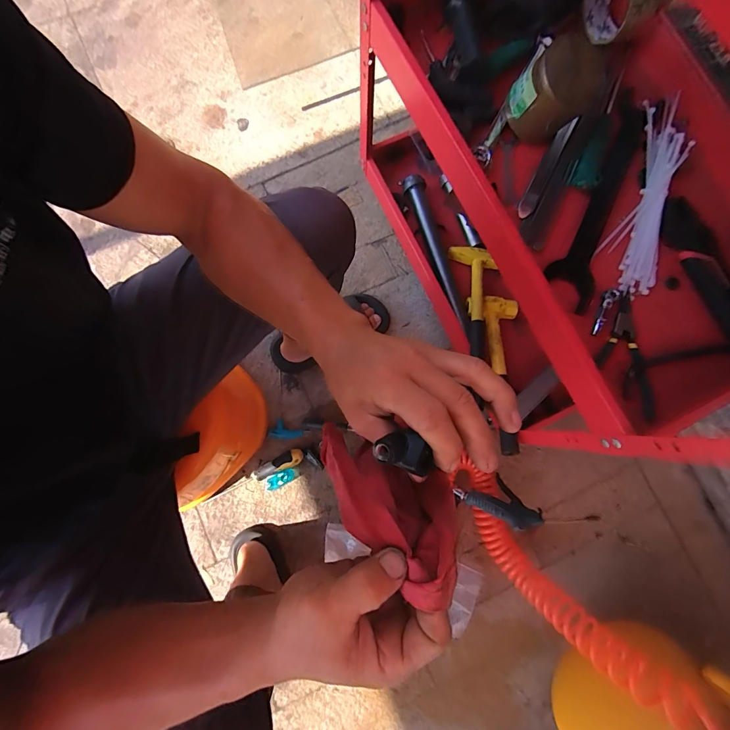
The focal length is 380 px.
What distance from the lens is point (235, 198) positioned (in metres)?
0.337

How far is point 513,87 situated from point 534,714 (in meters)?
1.049

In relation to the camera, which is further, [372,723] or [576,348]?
[372,723]

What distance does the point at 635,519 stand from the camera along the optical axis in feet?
2.573

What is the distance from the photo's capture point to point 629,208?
1.655 feet

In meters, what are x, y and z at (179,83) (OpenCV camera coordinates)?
(-0.429, -0.650, 0.880)

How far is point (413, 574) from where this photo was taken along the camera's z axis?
22.3 cm

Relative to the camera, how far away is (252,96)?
882 mm

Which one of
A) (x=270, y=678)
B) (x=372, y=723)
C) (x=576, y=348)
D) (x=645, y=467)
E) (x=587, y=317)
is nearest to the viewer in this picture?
(x=270, y=678)

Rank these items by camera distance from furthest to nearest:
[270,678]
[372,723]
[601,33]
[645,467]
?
[645,467]
[372,723]
[601,33]
[270,678]

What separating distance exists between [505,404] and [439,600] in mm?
121

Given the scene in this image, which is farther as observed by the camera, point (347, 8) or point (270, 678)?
point (347, 8)

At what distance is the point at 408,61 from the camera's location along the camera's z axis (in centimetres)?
46.0

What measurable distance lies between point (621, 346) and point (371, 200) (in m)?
0.614

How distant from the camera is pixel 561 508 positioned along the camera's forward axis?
0.789m

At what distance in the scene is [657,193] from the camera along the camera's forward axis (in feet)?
1.662

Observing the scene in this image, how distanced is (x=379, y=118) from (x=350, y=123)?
7.5 centimetres

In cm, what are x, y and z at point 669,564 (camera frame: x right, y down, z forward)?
(60.9, 40.0, 76.3)

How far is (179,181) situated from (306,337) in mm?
169

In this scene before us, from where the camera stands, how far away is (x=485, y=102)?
1.686 ft

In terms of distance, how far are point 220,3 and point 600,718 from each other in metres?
1.614

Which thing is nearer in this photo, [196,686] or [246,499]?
[196,686]

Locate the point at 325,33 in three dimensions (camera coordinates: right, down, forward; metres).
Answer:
(-0.091, -0.758, 0.872)
